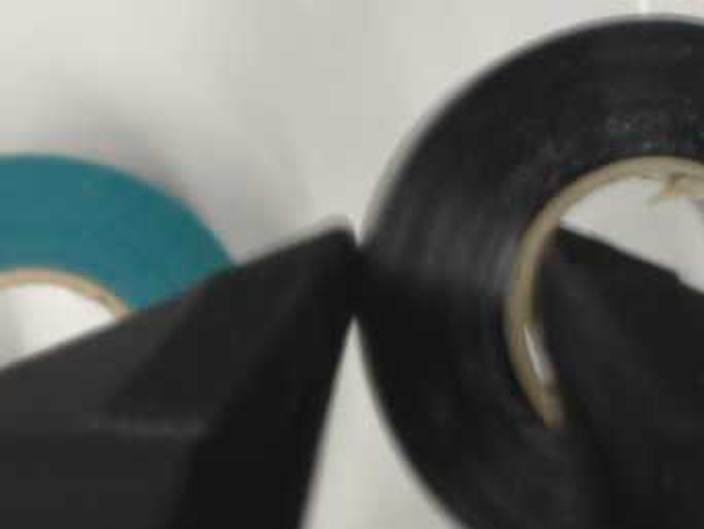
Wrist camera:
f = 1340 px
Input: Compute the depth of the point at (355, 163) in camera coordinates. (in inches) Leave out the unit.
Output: 9.0
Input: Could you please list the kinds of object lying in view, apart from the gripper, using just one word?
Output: Tape
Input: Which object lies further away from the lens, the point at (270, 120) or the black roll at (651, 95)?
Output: point at (270, 120)
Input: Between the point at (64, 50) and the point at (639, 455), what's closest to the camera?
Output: point at (639, 455)
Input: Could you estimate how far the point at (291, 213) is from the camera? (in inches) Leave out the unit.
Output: 9.0
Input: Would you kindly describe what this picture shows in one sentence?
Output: A black gripper has one finger through the centre of a black roll of tape, with a teal roll partly visible on the left against a whitish surface.
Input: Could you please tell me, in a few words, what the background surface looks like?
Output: A plain, whitish surface
